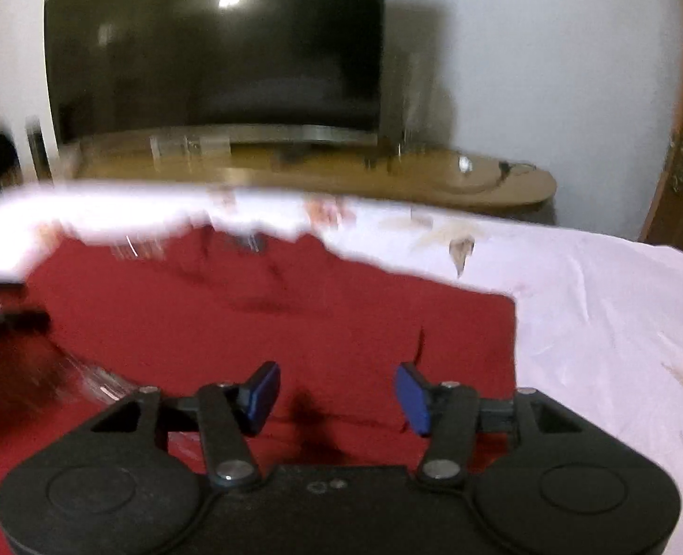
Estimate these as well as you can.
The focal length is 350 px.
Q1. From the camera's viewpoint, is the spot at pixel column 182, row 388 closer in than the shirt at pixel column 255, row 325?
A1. Yes

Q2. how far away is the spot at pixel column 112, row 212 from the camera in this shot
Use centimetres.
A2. Approximately 40.2 cm.

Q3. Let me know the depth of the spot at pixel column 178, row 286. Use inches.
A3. Maybe 10.6 in.

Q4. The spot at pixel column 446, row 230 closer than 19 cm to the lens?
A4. No

